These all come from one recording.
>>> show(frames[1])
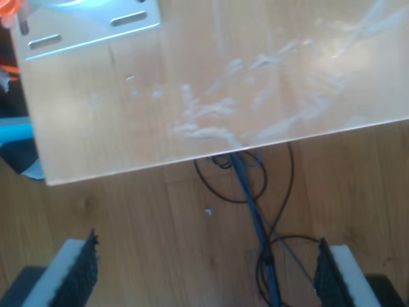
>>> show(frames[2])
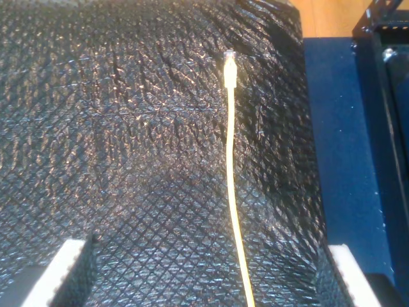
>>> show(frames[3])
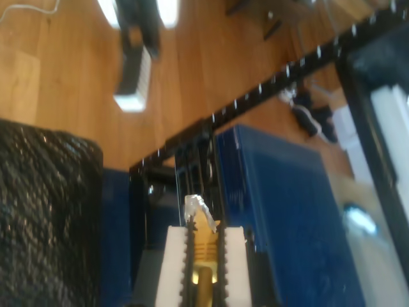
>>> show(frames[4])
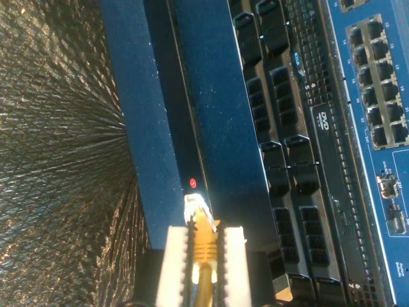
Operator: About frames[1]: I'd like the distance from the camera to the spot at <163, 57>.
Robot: 32.5 centimeters.
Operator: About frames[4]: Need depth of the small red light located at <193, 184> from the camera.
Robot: 43.6 centimeters.
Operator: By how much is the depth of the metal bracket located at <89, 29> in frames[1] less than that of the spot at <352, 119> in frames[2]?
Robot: 12.1 centimeters.
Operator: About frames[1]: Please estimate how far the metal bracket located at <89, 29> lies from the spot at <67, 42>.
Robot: 2.4 centimeters.
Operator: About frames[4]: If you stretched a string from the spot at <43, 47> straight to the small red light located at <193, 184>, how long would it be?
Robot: 20.3 centimeters.
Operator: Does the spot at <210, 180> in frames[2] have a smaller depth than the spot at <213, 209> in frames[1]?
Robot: Yes.
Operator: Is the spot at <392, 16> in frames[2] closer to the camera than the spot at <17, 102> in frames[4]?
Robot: No.
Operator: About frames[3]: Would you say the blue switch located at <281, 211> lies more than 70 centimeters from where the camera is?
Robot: No.
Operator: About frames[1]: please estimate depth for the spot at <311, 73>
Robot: 30.9 centimeters.
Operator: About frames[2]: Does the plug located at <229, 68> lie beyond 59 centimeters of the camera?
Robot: No.
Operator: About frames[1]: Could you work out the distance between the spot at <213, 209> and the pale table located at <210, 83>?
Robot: 82.3 centimeters.
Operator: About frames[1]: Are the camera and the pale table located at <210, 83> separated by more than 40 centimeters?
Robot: No.
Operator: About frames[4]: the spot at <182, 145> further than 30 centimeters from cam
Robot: Yes.
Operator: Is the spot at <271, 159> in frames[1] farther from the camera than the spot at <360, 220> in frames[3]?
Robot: Yes.
